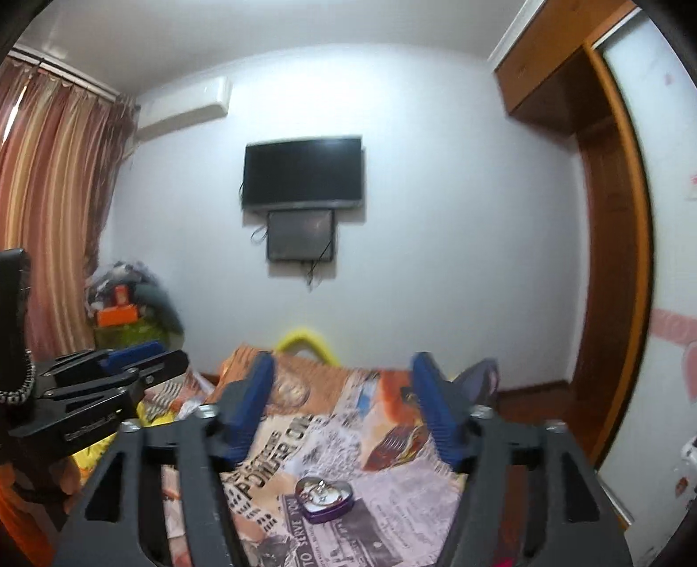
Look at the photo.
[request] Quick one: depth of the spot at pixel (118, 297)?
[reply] 47.2 in
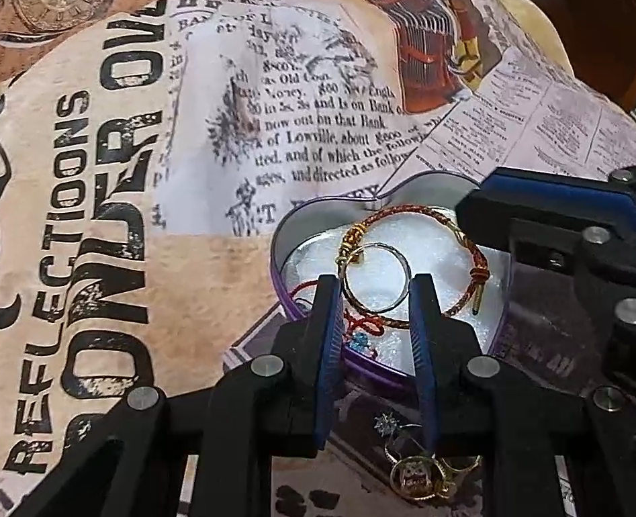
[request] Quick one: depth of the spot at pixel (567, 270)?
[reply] 3.6 in
